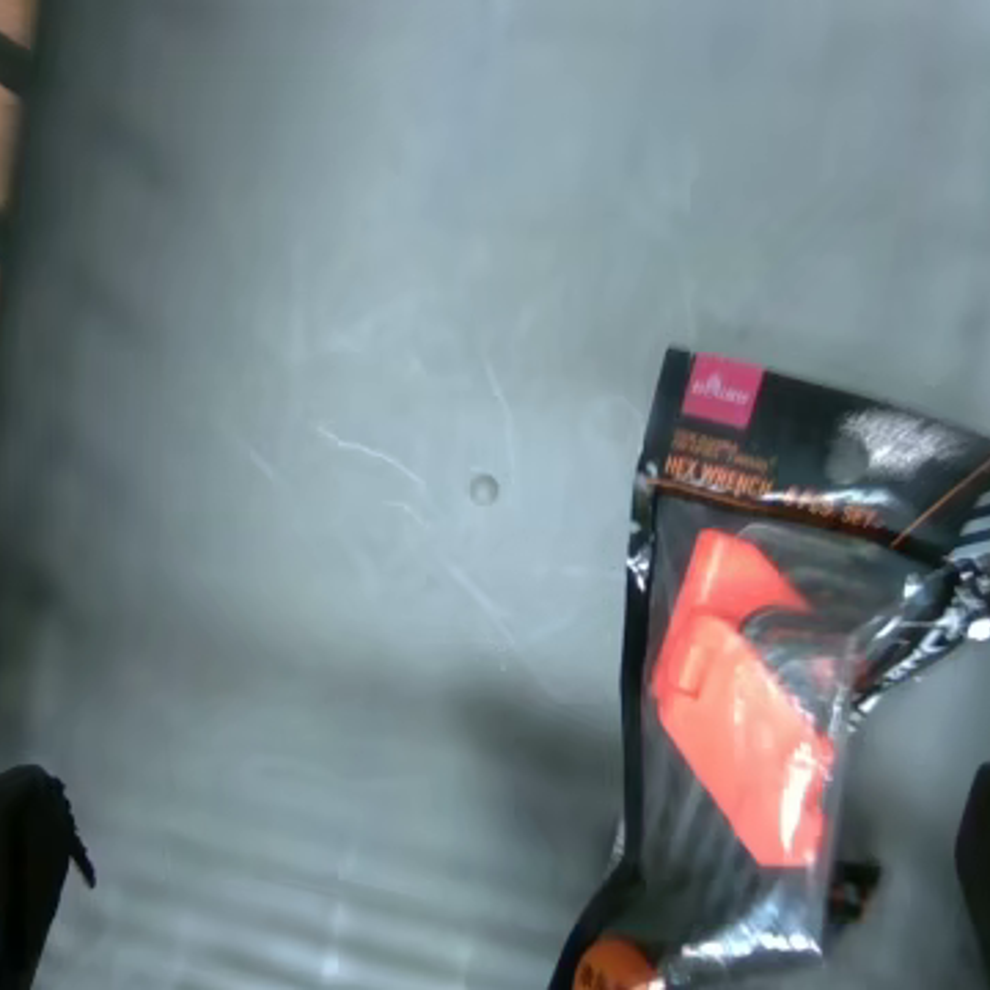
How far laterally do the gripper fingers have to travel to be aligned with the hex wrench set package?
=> 6.8 centimeters right
